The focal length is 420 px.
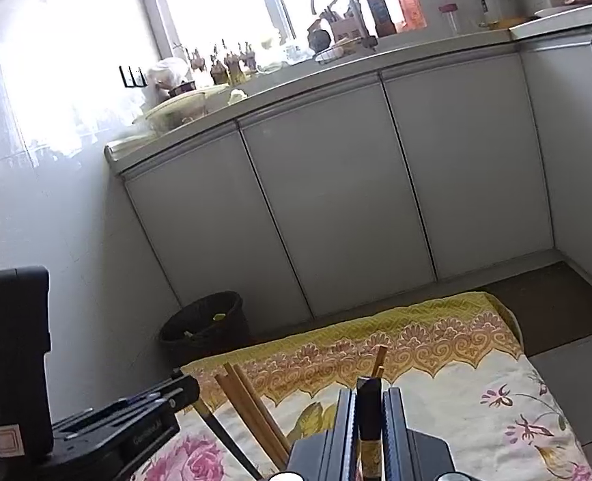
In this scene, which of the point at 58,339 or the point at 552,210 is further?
the point at 552,210

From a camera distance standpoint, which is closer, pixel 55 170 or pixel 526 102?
pixel 55 170

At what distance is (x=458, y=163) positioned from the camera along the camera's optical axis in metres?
1.101

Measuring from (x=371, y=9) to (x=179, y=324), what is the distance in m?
1.325

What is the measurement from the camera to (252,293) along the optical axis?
50.78 inches

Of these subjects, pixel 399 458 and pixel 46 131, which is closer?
pixel 399 458

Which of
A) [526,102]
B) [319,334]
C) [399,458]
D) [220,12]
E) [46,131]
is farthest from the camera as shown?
[220,12]

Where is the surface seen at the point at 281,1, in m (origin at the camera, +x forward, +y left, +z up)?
(1.606, 0.103, 1.026)

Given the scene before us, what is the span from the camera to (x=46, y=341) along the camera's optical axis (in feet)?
0.512

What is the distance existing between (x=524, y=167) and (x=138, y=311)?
115.9cm

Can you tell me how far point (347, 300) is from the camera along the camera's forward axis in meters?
1.274

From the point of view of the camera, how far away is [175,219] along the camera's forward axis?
1.235 meters

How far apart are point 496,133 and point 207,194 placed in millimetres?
832

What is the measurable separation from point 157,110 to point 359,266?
0.850 meters

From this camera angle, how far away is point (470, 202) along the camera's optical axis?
3.725 feet

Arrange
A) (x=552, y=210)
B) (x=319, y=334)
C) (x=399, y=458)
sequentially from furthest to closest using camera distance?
(x=552, y=210) → (x=319, y=334) → (x=399, y=458)

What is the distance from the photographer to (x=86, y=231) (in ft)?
3.240

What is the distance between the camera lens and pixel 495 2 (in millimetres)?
1272

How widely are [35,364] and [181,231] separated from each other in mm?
1127

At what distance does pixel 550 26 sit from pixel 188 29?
148.7cm

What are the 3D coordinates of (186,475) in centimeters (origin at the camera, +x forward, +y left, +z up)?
(52.8, 17.3, -32.9)

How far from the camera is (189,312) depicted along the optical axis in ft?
4.042

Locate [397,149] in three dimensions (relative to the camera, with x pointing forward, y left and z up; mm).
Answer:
(1109, -267, 251)
